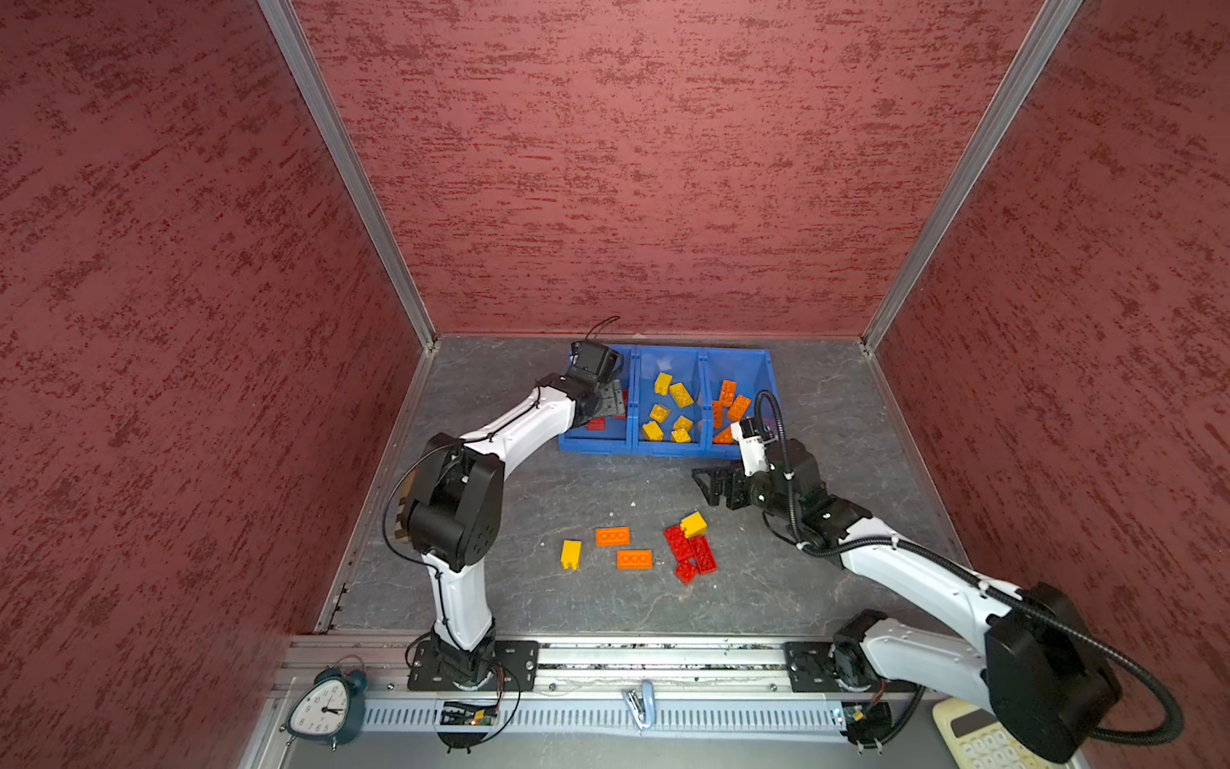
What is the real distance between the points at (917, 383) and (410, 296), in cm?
123.6
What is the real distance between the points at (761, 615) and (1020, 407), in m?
0.57
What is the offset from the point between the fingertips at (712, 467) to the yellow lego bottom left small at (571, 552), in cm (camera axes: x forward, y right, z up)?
0.5, -25.9, -15.8
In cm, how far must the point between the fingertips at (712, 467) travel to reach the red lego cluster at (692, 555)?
16.9
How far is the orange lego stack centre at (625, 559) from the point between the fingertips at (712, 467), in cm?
23.7
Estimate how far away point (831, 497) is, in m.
0.67
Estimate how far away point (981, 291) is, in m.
0.89
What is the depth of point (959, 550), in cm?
93.6
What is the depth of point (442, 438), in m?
0.53
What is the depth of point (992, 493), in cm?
85.9
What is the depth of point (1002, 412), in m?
0.84
